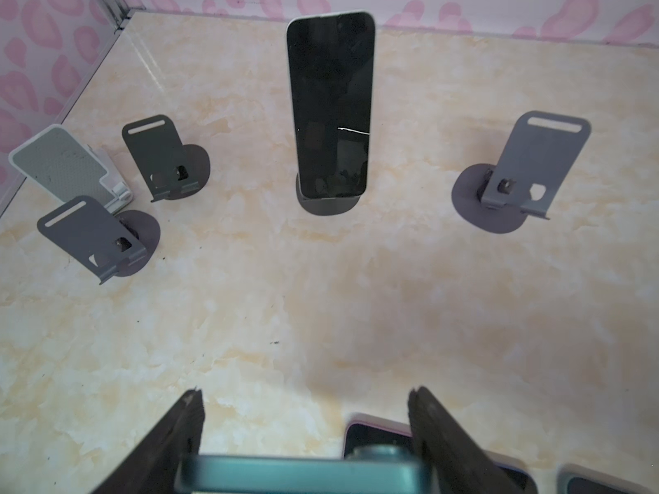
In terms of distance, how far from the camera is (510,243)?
0.325 metres

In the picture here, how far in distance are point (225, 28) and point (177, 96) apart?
0.154 metres

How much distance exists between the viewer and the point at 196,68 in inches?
17.15

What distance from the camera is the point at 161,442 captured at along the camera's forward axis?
0.067 meters

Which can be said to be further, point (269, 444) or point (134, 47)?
point (134, 47)

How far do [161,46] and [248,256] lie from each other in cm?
41.5

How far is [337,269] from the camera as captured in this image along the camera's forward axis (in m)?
0.316

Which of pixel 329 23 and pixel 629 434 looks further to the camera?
pixel 629 434

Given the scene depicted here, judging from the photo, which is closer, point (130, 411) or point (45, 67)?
point (130, 411)

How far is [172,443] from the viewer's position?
7.0 centimetres

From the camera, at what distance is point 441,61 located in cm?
42.4

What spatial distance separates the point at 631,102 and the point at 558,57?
0.103 m

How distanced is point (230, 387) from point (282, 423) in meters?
0.062

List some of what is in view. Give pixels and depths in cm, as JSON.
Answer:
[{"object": "teal phone", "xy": [303, 470], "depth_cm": 7.6}]

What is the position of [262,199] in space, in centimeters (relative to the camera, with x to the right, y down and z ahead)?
(-8.7, -5.6, 35.0)

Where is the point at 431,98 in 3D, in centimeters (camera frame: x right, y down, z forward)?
(13.9, -19.2, 40.0)

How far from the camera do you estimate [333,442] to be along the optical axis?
0.259 metres

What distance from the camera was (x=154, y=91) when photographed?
1.381 ft
